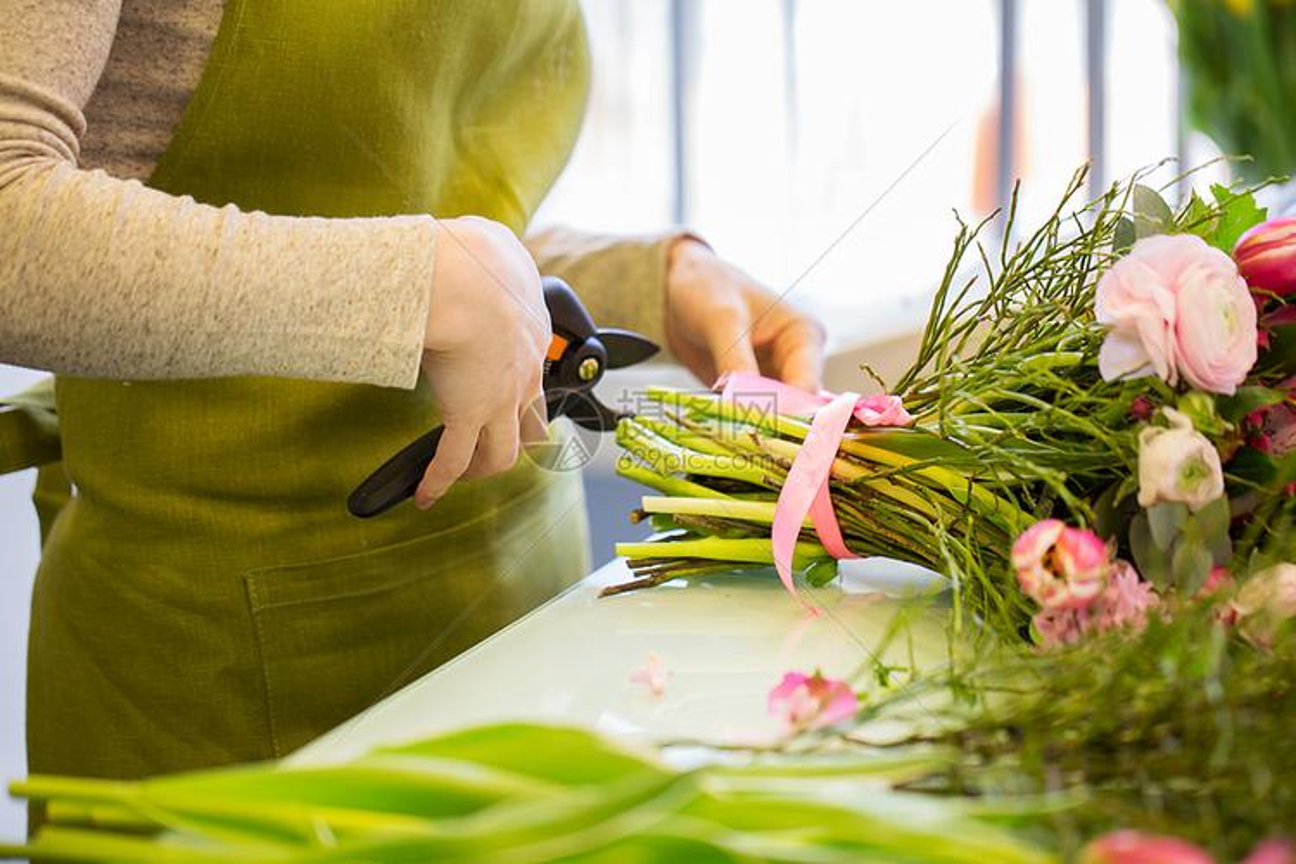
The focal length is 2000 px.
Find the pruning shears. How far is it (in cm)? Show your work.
Pixel: (562, 394)
Endpoints: (351, 512), (631, 332)
Size in the image = √((631 - 351)² + (512 - 332)²) = 333 px
Actual size ≈ 18.0 cm
Distance = focal length · actual size / size in the image = 2000 · 18.0 / 333 = 108.1 cm
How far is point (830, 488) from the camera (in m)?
1.003
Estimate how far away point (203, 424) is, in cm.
108.3
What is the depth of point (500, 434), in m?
0.980
